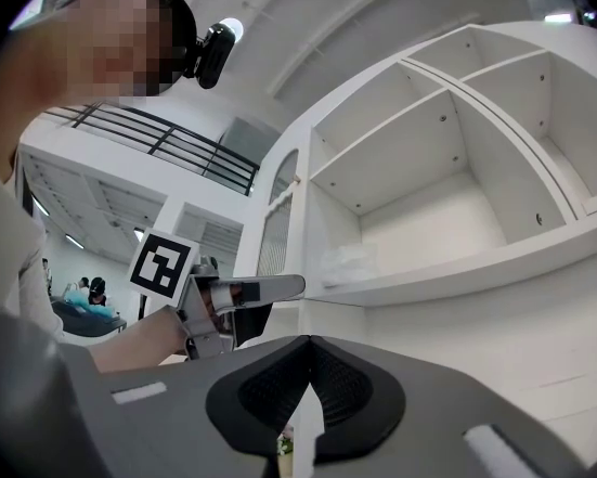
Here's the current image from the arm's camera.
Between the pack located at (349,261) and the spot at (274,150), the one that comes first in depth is the pack located at (349,261).
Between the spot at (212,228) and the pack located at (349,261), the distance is 2.69 m.
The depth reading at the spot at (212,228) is 2.50 m.
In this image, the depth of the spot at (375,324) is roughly 0.39 m.
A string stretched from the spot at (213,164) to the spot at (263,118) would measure 1.78 m.
